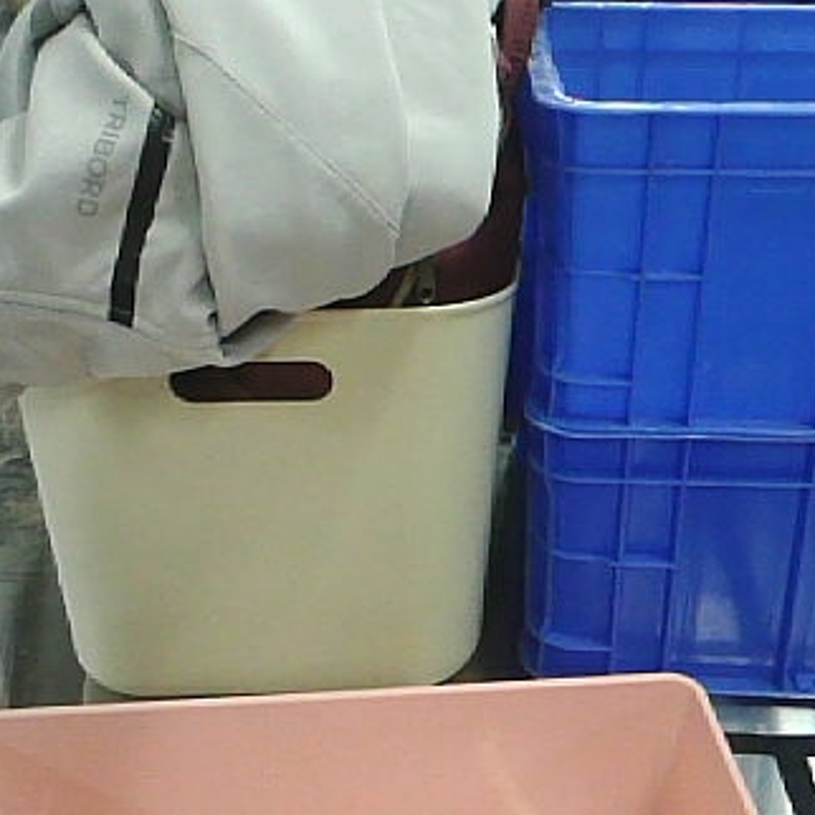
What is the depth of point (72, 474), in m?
0.615
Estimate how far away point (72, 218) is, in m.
0.466
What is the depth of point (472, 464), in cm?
63.0
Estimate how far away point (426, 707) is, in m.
0.536
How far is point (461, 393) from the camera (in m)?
0.605
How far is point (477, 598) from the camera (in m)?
0.674
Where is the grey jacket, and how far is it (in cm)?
(223, 102), 45.9 cm
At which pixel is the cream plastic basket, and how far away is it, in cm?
(312, 507), 62.6 cm
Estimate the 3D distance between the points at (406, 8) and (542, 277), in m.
0.147
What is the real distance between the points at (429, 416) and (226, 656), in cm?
17.6
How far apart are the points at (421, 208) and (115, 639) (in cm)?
29.9
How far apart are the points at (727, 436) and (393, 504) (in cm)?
16.9
